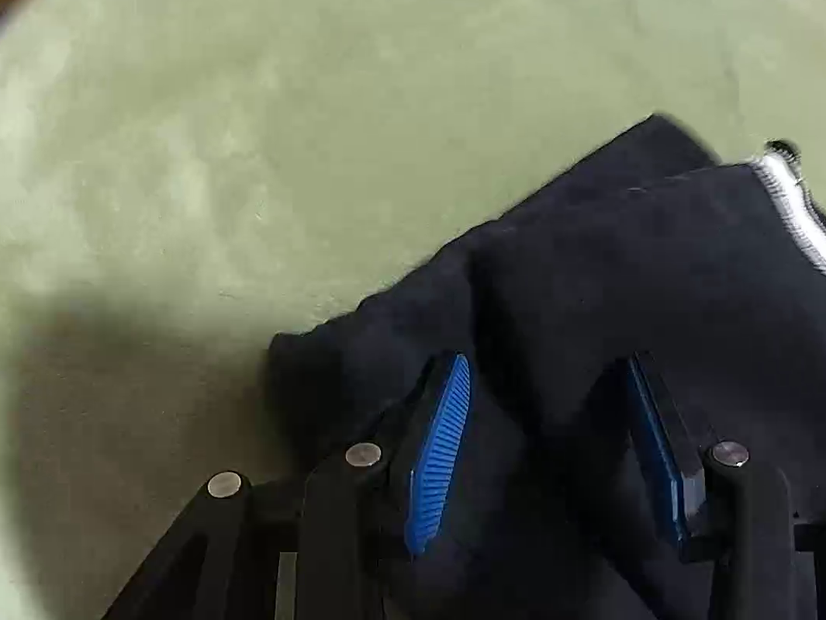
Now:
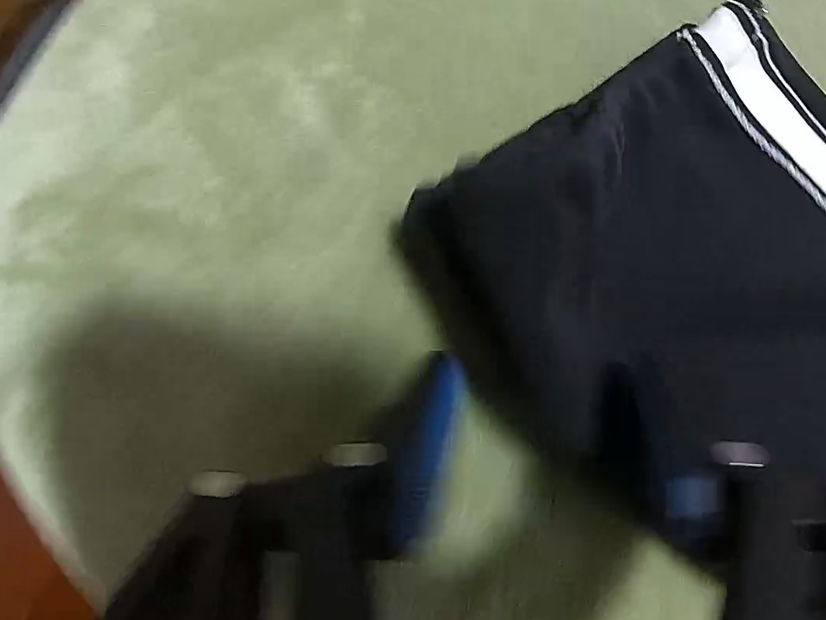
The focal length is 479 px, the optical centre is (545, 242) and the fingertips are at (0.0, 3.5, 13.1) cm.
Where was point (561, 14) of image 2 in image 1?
[510, 89]
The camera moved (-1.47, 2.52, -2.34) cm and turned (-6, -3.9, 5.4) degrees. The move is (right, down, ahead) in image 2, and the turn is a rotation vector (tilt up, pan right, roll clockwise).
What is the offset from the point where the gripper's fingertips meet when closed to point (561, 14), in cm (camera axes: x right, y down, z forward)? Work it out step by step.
Same point in image 1: (510, 89)
Lens distortion: too large to triangulate
Depth ≈ 19.7 cm
Right of the camera ≈ 0.7 cm
Down from the camera ≈ -10.2 cm
Offset = (right, down, depth) − fingertips = (0.7, -10.2, 19.7) − (0.0, 3.5, 13.1) = (0.7, -13.7, 6.6) cm
If I closed now, would that point be between the fingertips? no
